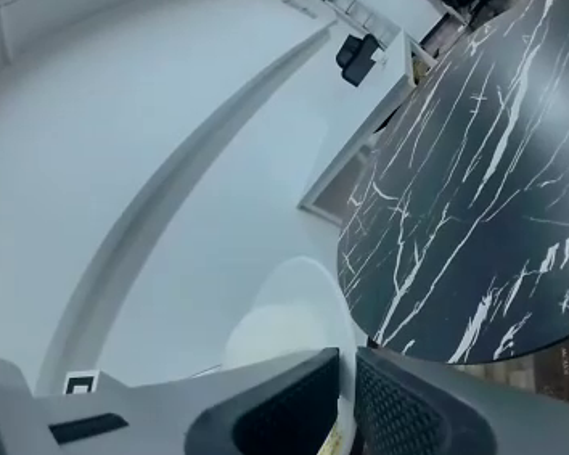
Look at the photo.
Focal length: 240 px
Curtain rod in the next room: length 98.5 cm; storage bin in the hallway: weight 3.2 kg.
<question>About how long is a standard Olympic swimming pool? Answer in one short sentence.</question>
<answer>An Olympic swimming pool is 50 meters long.</answer>
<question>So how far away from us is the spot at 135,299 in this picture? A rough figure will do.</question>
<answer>~1031 mm</answer>
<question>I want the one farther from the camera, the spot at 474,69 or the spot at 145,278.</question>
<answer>The spot at 145,278</answer>
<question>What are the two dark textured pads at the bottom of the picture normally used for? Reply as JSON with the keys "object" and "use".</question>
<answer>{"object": "gripper fingers", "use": "grasping and holding things"}</answer>
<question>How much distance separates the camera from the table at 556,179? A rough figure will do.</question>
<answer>~142 mm</answer>
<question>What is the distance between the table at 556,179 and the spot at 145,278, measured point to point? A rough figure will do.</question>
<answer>~1336 mm</answer>
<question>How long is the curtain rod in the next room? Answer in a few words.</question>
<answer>98.5 cm</answer>
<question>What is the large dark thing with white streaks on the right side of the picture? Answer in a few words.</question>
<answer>A marble-patterned tabletop</answer>
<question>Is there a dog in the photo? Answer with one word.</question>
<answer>No</answer>
